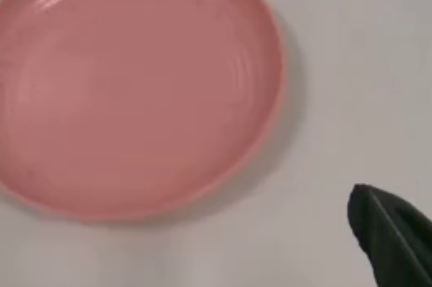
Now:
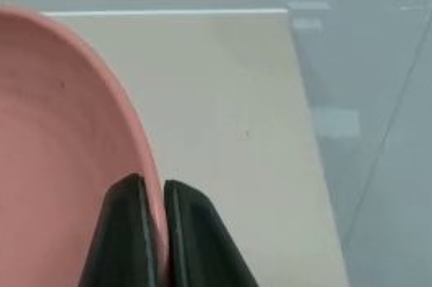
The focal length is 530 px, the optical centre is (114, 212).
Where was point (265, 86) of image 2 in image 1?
out of view
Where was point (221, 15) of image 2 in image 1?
out of view
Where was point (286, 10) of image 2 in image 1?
out of view
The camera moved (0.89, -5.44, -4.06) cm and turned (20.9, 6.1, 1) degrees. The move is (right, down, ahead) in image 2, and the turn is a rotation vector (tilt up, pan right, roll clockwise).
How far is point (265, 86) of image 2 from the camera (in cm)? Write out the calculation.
Same point in image 1: out of view, so can't triangulate
Depth ≈ 51.4 cm
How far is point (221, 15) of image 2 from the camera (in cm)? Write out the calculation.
Same point in image 1: out of view, so can't triangulate
Depth ≈ 57.7 cm
